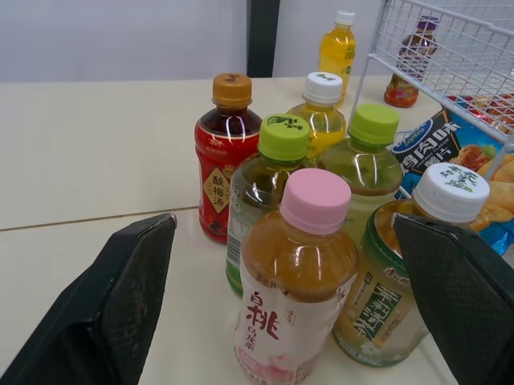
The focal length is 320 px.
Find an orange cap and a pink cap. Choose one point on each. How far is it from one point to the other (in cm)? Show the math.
Orange cap: at (232, 91), depth ≈ 23.1 cm
Pink cap: at (316, 202), depth ≈ 13.4 cm
Offset across the image ≈ 9.0 cm
Depth offset = 23.1 - 13.4 = 9.7 cm
Distance = √(offset across the image² + depth offset²) = √(9.0² + 9.7²) = 13.2 cm
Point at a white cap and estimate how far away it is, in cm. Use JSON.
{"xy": [452, 192], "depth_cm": 14.4}
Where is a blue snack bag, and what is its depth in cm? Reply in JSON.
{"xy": [426, 143], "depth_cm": 32.4}
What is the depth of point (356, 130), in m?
0.205
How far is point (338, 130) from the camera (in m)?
0.262
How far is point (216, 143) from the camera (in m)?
0.241
